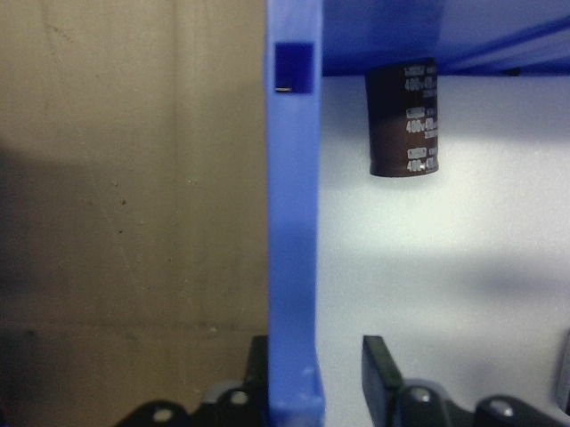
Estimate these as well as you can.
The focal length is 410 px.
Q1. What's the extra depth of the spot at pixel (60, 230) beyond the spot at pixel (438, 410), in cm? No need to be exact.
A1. 12 cm

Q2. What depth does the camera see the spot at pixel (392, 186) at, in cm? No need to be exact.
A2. 23 cm

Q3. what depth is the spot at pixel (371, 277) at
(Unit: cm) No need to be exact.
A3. 24 cm

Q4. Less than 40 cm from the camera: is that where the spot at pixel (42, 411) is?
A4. yes

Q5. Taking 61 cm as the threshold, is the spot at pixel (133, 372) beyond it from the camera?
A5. no

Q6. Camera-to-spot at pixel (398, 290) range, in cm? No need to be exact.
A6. 24 cm

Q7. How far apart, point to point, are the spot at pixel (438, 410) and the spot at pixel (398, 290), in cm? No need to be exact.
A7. 14 cm

